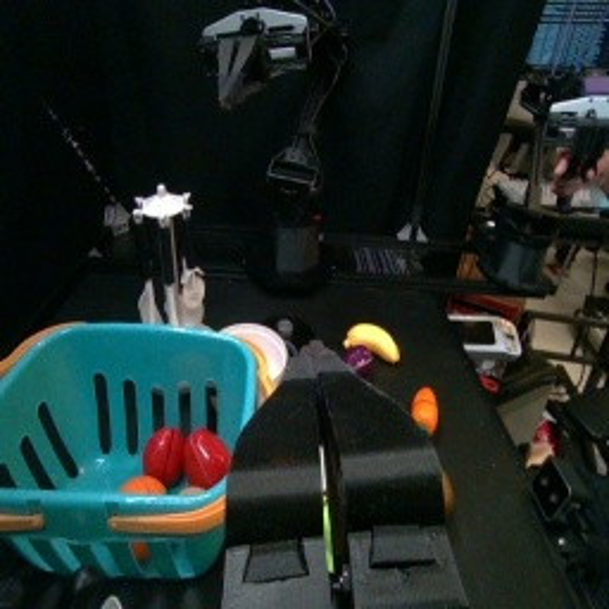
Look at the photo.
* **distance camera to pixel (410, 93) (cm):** 92.6
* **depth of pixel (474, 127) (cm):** 92.9
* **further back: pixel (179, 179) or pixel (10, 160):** pixel (179, 179)
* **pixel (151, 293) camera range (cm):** 56.8
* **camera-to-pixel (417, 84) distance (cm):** 92.2
